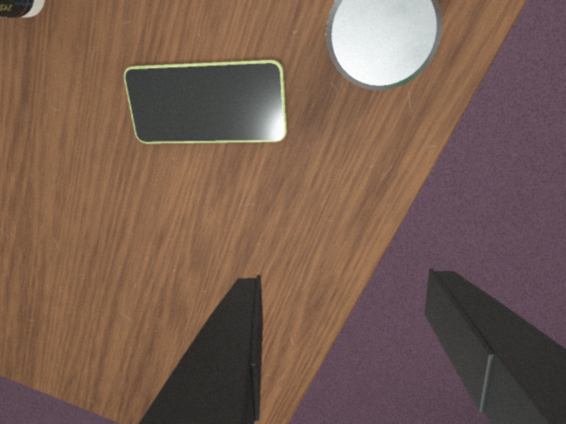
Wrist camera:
Not the pixel distance, the real one: how far is the surface at (x=497, y=121) from the can near (x=383, y=40)? Use mm. Answer: Approx. 853 mm
please estimate depth for the phone near (x=208, y=102)
Use mm. Answer: Approx. 423 mm
i need the depth for the can near (x=383, y=40)
Use mm. Answer: Approx. 282 mm
Give me the range from the camera to the surface at (x=497, y=121). Use mm. Answer: Approx. 1010 mm
Could you figure out which of the surface at (x=420, y=346) and the surface at (x=412, y=45) is farther away? Answer: The surface at (x=420, y=346)
